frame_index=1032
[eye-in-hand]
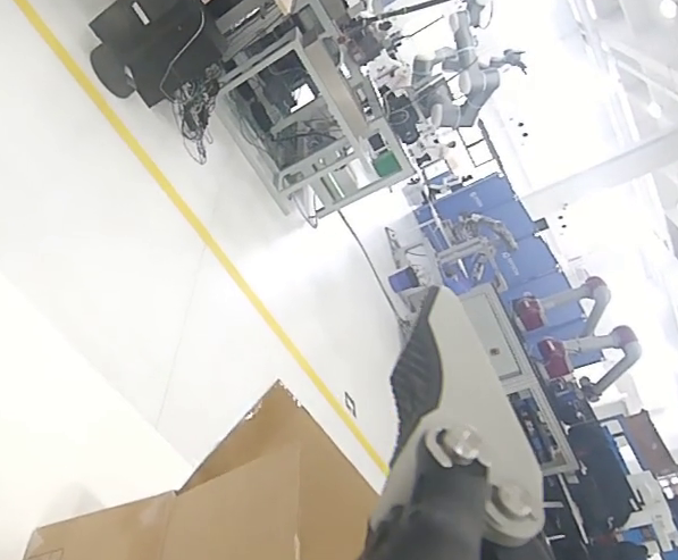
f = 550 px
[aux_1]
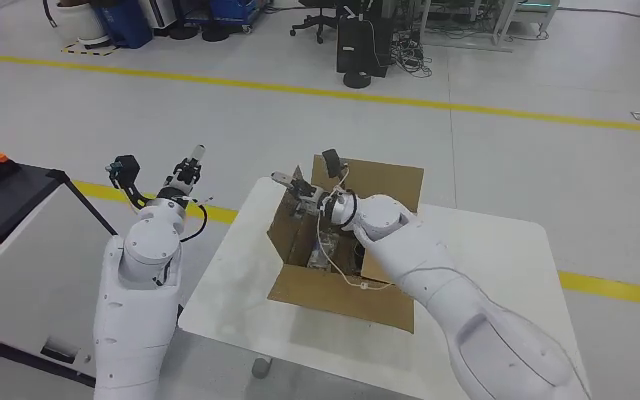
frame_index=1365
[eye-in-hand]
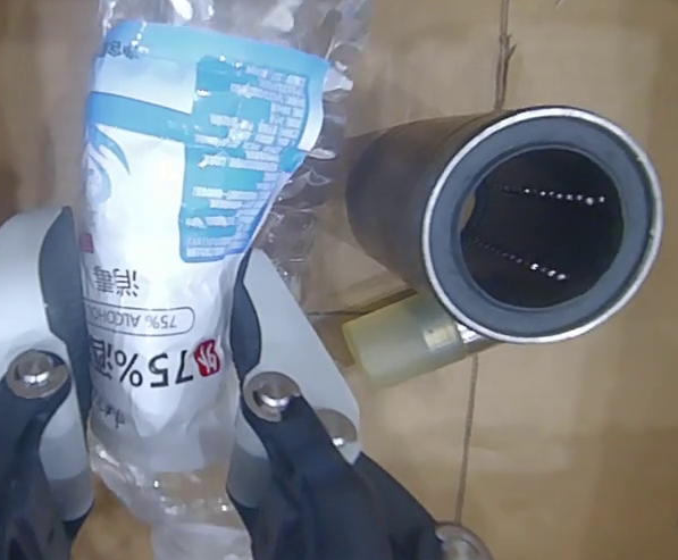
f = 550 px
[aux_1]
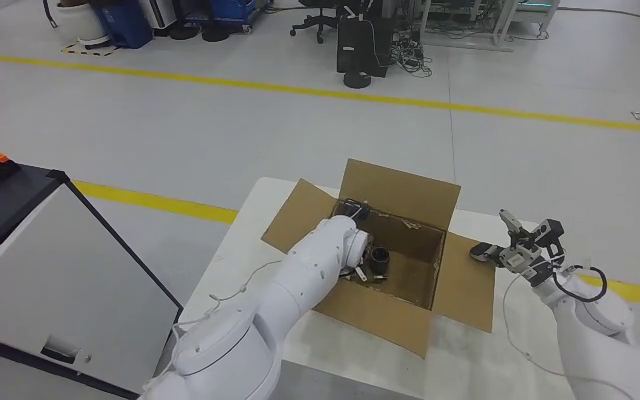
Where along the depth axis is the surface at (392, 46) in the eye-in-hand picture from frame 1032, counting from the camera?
14.1 ft from the camera.
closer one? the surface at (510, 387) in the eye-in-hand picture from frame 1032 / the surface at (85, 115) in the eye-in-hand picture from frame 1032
It looks like the surface at (85, 115) in the eye-in-hand picture from frame 1032 is nearer.
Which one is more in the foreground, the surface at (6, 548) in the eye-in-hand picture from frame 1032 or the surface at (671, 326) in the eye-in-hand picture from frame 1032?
Looks like the surface at (6, 548) in the eye-in-hand picture from frame 1032.
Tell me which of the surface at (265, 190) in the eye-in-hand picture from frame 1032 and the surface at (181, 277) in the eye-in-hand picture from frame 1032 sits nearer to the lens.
It's the surface at (181, 277) in the eye-in-hand picture from frame 1032.
